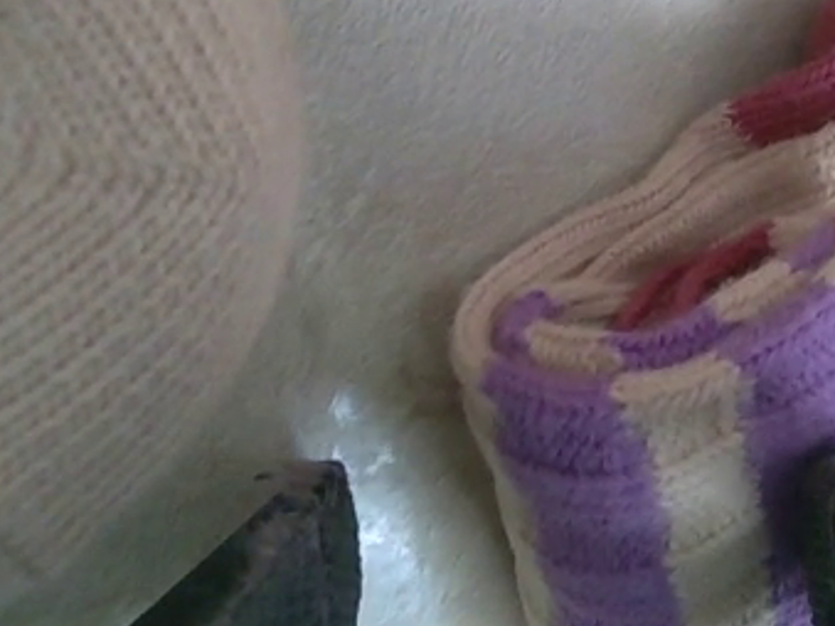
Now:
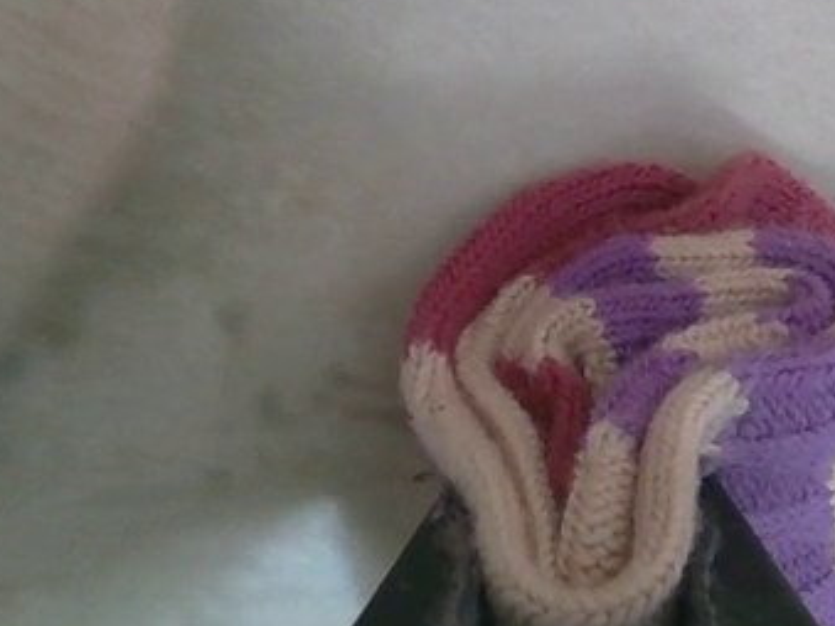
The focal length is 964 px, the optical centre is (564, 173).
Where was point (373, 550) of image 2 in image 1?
[437, 541]
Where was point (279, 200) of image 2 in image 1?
[363, 205]
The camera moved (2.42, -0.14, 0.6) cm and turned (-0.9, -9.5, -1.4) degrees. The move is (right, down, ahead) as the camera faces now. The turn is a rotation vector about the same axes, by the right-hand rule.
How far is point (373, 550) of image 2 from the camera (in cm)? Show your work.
In image 1: (437, 541)
Lens distortion: small
Without the rotation = (437, 541) rotated by (0.9, 9.5, 1.4) degrees = (589, 519)
Disparity in x = 589 - 373 = 216 px
Pixels from centre = 589 - 564 = 25 px
Depth = (focal length × move right - pixels from centre × move ahead) / disparity = (964 × 2.42 - 25 × 0.6) / 216 = (2332.88 - 15) / 216 = 2317.88 / 216 = 10.7 cm
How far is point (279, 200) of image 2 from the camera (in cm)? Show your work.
In image 1: (363, 205)
Lens distortion: small
Without the rotation = (363, 205) rotated by (0.9, 9.5, 1.4) degrees = (525, 186)
Disparity in x = 525 - 279 = 246 px
Pixels from centre = 525 - 564 = -39 px
Depth = (focal length × move right - pixels from centre × move ahead) / disparity = (964 × 2.42 - (-39) × 0.6) / 246 = (2332.88 - (-23.4)) / 246 = 2356.28 / 246 = 9.6 cm
